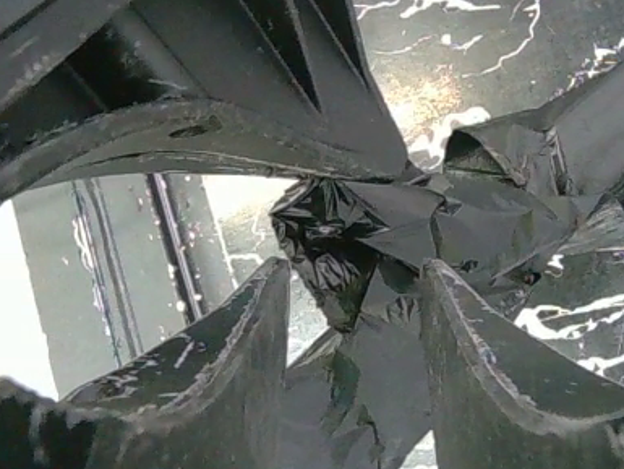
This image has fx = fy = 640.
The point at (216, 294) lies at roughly 462 mm from the camera.
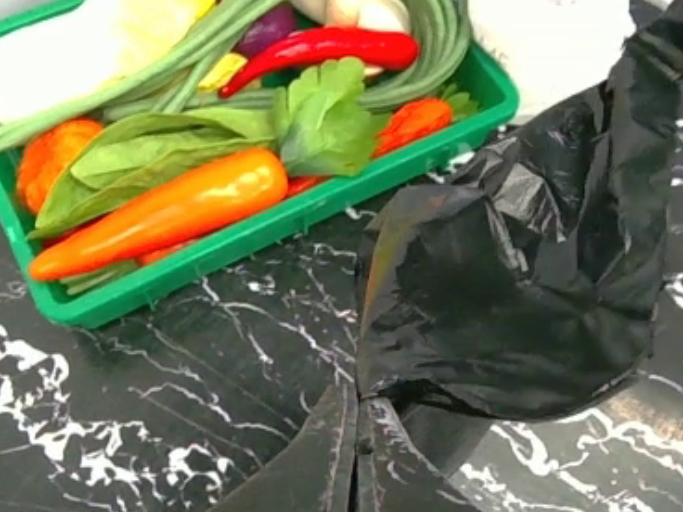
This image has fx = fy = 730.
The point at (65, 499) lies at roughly 468 mm from the camera.
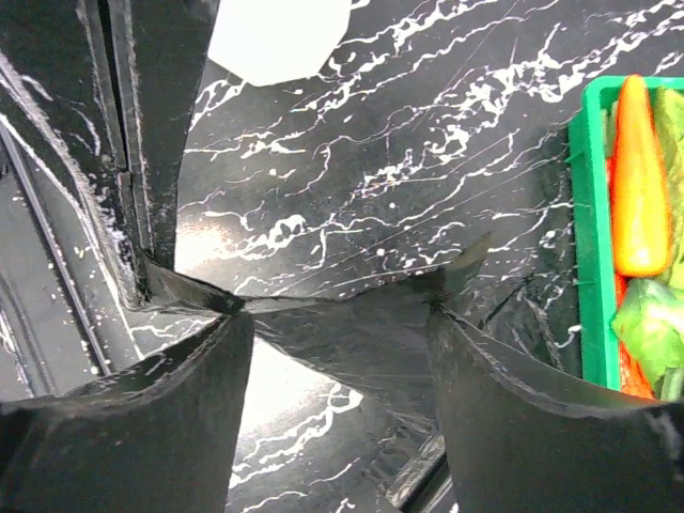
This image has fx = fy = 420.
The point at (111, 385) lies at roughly 80 mm from the camera.
